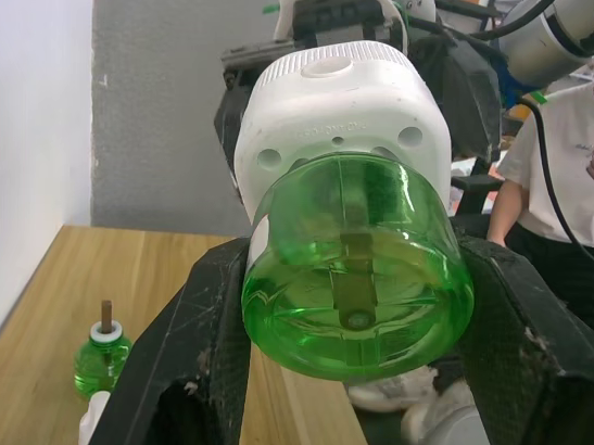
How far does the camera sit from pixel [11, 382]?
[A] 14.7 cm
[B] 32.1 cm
[B]

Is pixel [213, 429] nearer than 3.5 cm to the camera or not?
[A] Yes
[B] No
[B]

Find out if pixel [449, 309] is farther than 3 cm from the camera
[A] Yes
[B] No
[A]

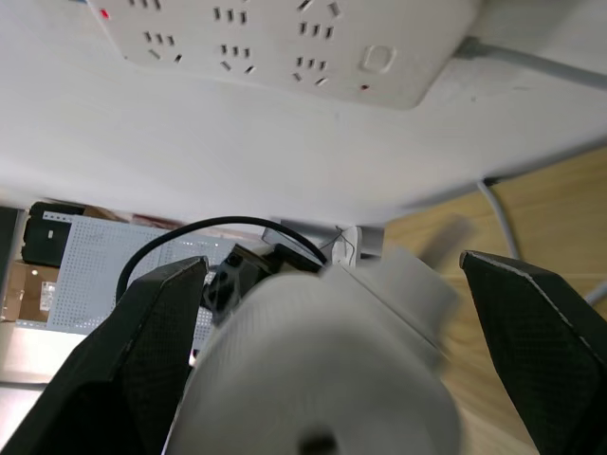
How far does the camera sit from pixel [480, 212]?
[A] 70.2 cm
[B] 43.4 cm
[B]

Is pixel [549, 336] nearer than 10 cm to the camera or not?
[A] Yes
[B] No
[A]

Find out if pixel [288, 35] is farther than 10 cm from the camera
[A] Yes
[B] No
[A]

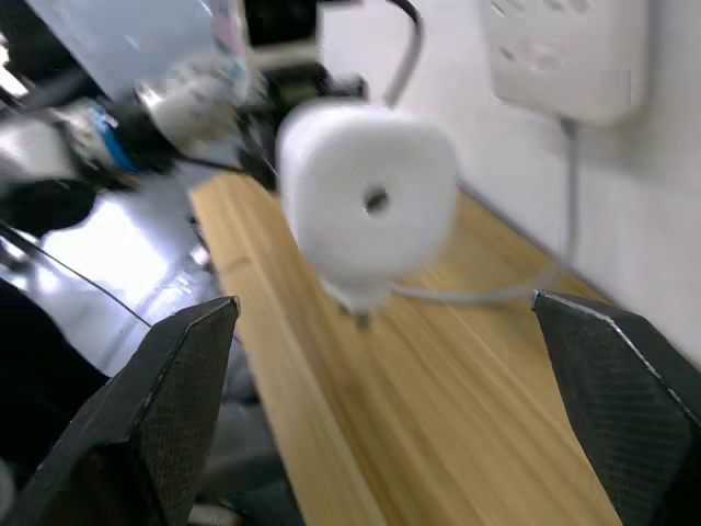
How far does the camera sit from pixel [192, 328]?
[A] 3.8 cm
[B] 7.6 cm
[B]

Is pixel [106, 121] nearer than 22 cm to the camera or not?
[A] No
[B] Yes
[A]

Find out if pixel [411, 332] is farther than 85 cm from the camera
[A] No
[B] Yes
[A]

